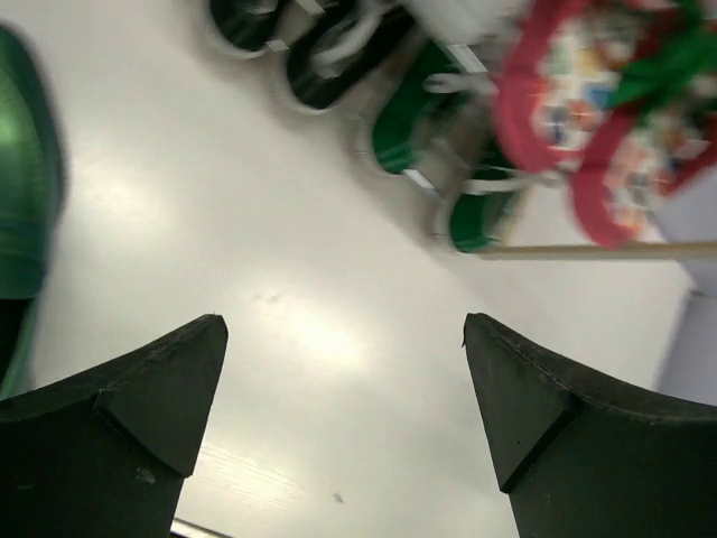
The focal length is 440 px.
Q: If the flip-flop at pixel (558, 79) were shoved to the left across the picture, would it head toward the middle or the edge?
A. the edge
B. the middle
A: B. the middle
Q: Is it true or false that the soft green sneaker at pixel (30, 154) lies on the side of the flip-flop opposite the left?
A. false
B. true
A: A. false
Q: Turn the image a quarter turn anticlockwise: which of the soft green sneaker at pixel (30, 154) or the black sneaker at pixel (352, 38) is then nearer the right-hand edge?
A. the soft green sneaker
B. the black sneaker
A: A. the soft green sneaker
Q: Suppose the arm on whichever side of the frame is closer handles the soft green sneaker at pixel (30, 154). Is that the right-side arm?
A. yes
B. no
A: B. no
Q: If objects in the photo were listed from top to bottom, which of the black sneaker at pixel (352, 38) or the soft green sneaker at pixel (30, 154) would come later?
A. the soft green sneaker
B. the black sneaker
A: A. the soft green sneaker
